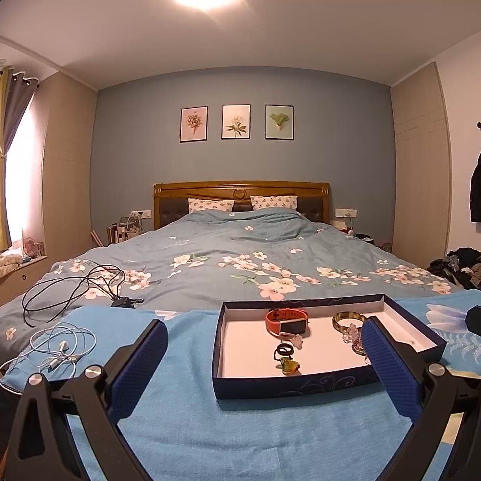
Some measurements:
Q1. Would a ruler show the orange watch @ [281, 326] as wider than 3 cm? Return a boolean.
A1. True

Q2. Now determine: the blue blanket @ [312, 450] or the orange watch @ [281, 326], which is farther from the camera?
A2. The orange watch

